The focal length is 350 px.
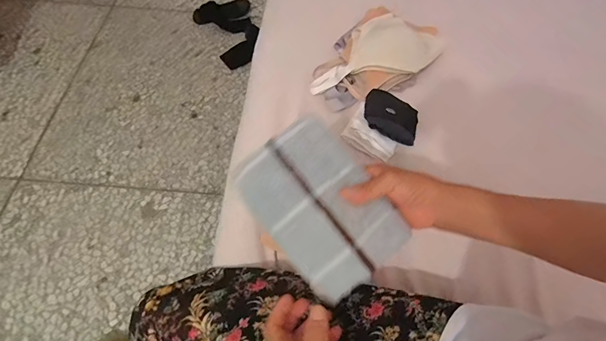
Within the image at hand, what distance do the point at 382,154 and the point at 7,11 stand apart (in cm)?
185.3

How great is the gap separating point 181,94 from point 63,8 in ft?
2.620

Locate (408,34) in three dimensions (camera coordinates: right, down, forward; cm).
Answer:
(21.2, -27.5, 71.0)

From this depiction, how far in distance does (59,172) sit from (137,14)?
826mm

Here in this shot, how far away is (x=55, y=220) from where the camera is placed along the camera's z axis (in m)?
1.050

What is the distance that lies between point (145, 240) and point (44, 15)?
1.222 meters

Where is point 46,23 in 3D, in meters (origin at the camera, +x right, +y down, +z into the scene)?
(-1.100, -0.632, 1.510)

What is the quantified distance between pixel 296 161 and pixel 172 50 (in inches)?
49.92

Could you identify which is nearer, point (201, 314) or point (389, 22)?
point (201, 314)

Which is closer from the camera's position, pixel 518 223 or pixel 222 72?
pixel 518 223

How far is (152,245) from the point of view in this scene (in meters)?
1.018

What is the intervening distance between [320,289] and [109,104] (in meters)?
1.201

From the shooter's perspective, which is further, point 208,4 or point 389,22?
point 208,4

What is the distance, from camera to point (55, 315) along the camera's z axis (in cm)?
91.1

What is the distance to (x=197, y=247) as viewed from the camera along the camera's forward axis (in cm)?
101.8

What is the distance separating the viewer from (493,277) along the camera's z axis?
0.530m

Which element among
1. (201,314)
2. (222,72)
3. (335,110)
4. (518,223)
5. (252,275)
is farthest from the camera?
(222,72)

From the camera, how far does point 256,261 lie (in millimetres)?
531

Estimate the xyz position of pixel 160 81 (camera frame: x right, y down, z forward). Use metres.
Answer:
(-0.545, -0.340, 1.346)

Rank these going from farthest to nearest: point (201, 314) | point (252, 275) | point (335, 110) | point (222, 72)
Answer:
point (222, 72)
point (335, 110)
point (252, 275)
point (201, 314)

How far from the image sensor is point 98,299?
937mm

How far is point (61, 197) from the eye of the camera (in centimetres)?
108.8

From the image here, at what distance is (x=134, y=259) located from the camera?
3.271 ft
